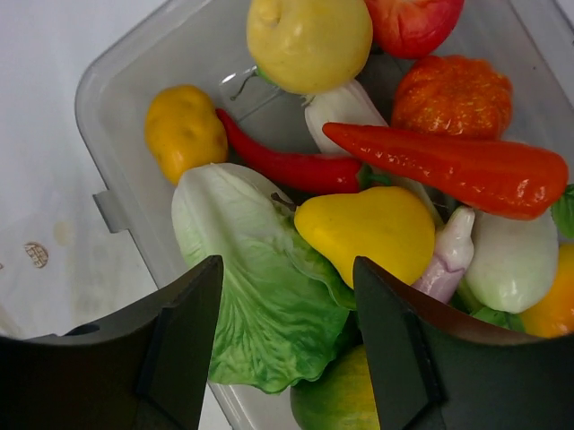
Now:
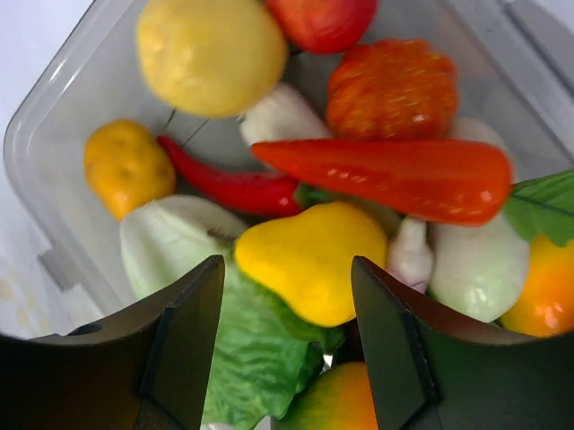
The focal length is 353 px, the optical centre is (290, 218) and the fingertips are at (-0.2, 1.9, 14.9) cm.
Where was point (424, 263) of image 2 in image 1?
[467, 252]
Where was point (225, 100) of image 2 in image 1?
[321, 75]
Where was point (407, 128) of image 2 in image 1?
[470, 130]
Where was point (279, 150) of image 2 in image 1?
[351, 131]
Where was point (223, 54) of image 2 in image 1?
[336, 31]
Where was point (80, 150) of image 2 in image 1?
[145, 105]
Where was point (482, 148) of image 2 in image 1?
[543, 152]
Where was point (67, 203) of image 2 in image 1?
[125, 153]
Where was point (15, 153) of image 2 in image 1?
[86, 96]
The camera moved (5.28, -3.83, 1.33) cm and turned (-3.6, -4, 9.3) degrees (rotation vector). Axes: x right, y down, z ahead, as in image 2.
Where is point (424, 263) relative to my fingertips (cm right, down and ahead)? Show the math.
In image 1: (467, 252)
Lens distortion: small
With the camera's turn undone = (467, 252) rotated by (3.6, 4, -9.3) degrees = (500, 199)
Shift in x = 500 - 424 = 76 px
Pixels from centre = 500 - 290 = 210 px
Depth = (focal length · move right - pixels from centre · move ahead) / shift = (353 · 5.28 - 210 · 1.33) / 76 = (1863.84 - 279.3) / 76 = 1584.54 / 76 = 20.8 cm
Right of the camera = (x - centre x) · depth / focal length = (424 - 290) · 20.8 / 353 = 7.9 cm
Down from the camera = (y - centre y) · depth / focal length = (263 - 218) · 20.8 / 353 = 2.7 cm
From the fingertips = (right, down, depth) - fingertips = (7.9, 2.7, 20.8) - (-0.2, 1.9, 14.9) = (8.1, 0.8, 5.9) cm
Between the fingers? no
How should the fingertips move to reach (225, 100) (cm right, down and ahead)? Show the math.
In image 1: (321, 75)
Lens distortion: small
With the camera's turn undone = (321, 75) rotated by (3.6, 4, -9.3) degrees = (321, 42)
Shift in x = 321 - 225 = 96 px
Pixels from centre = 321 - 290 = 31 px
Depth = (focal length · move right - pixels from centre · move ahead) / shift = (353 · 5.28 - 31 · 1.33) / 96 = (1863.84 - 41.23) / 96 = 1822.61 / 96 = 19.0 cm
Right of the camera = (x - centre x) · depth / focal length = (225 - 290) · 19.0 / 353 = -3.5 cm
Down from the camera = (y - centre y) · depth / focal length = (100 - 218) · 19.0 / 353 = -6.4 cm
From the fingertips = (right, down, depth) - fingertips = (-3.5, -6.4, 19.0) - (-0.2, 1.9, 14.9) = (-3.3, -8.3, 4.1) cm
Between the fingers? no
